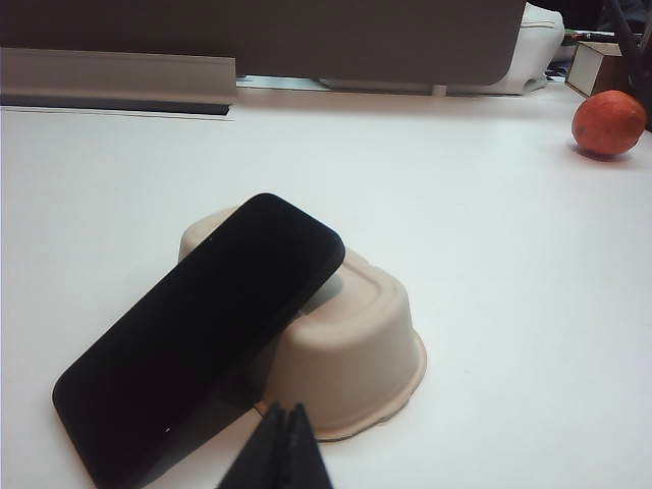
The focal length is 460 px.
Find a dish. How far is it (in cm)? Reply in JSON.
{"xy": [357, 357], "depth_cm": 23.3}
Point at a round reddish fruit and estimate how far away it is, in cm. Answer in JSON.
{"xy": [609, 123], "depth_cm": 54.6}
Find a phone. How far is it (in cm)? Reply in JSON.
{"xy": [200, 336], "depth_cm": 23.5}
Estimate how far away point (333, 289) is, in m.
0.261
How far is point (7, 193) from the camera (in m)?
0.433
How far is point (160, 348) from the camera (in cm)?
23.7
